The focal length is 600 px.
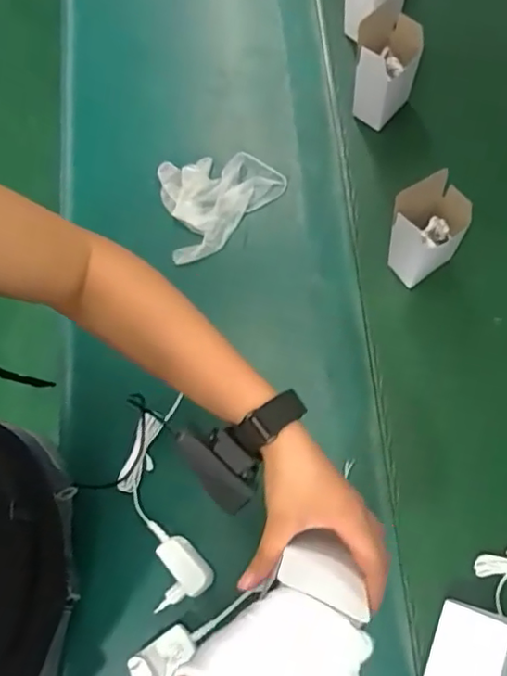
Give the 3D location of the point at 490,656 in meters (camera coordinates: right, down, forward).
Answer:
(0.217, 0.291, 0.509)

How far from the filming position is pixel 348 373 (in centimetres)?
67.2

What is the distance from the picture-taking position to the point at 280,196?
2.442ft

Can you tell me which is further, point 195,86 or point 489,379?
point 195,86

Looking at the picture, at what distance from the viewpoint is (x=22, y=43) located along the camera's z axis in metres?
2.209

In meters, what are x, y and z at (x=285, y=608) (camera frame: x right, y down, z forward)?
(0.020, 0.157, 0.337)

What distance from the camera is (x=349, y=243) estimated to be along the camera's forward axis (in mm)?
713

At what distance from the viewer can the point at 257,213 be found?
74.2 centimetres

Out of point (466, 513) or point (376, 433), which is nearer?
point (376, 433)

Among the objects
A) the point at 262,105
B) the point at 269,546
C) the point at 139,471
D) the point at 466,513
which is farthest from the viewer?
the point at 262,105

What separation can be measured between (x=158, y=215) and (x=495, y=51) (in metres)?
0.551

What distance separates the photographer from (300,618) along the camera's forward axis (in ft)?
1.099

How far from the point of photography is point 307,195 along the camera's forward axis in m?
0.733

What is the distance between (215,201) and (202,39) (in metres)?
0.303

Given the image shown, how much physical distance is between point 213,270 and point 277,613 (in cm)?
48.0

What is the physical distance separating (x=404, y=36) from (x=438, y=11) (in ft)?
0.704

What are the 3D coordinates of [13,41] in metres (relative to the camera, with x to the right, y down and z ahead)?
(-0.807, -1.010, 2.209)

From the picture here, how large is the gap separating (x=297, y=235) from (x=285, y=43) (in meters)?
0.296

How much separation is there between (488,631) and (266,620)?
0.977 feet

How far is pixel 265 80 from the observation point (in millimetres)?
825

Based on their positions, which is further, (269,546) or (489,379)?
(489,379)

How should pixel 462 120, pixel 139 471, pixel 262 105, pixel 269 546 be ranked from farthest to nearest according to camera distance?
1. pixel 462 120
2. pixel 262 105
3. pixel 139 471
4. pixel 269 546

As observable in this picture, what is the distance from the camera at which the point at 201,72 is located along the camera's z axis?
2.853 ft
